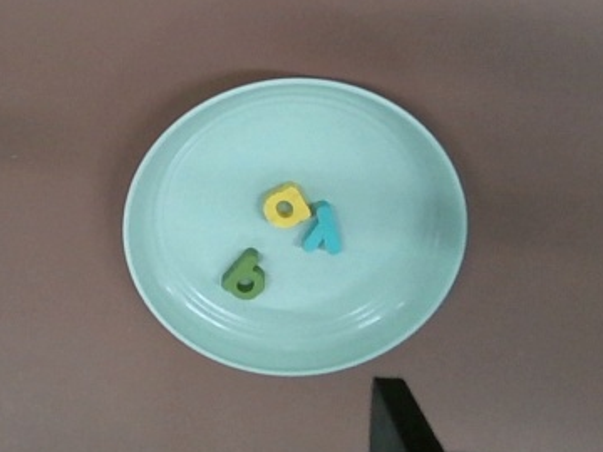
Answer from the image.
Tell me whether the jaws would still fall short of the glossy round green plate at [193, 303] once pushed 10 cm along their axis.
Yes

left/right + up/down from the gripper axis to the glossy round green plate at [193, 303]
Left 0.9 cm, then down 6.4 cm

